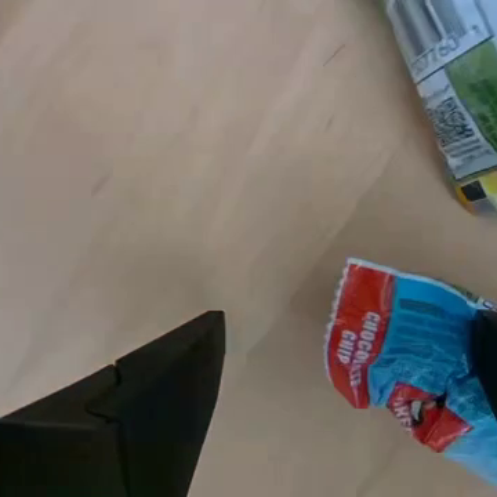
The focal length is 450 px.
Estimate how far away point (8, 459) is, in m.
0.042
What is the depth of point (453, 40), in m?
0.091
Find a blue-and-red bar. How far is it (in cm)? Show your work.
Pixel: (402, 362)
Edges: (409, 430), (481, 303)
Size in the image = √((481 − 409)² + (430 − 303)²) = 146 px
Actual size ≈ 3.4 cm
Distance from the camera = focal length × actual size / size in the image = 450 × 3.4 / 146 = 10.5 cm
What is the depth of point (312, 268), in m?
0.114
